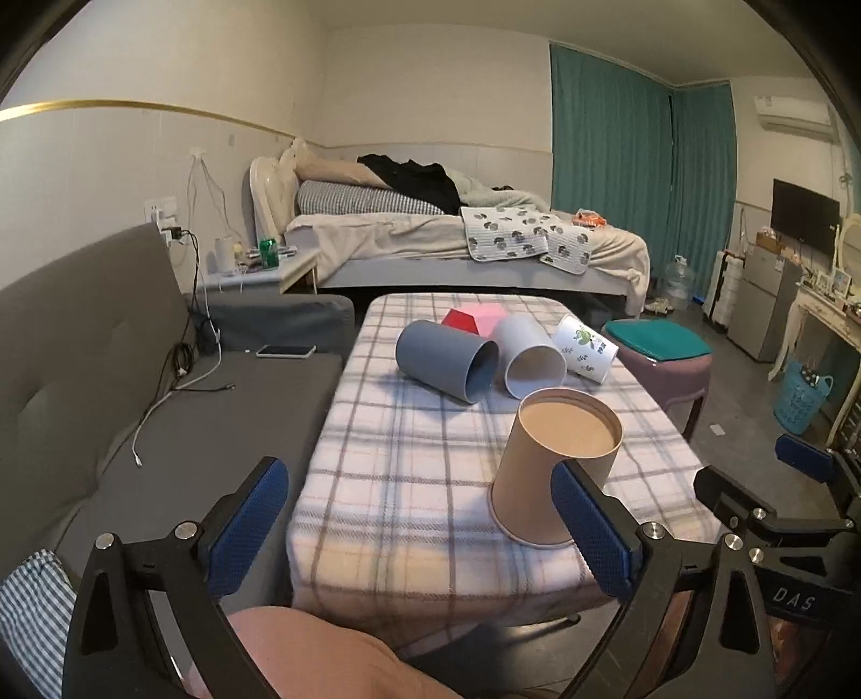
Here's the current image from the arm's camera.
Input: If you had to point to where the phone isn't, would you point left or right of centre?
Output: right
Input: A hand reaching in from which edge of the photo is less likely to knock the phone, left or right?
Output: right
Input: If both were identical tools, which would look larger to this wrist camera, the brown paper cup at <557, 423> or the phone?
Output: the brown paper cup
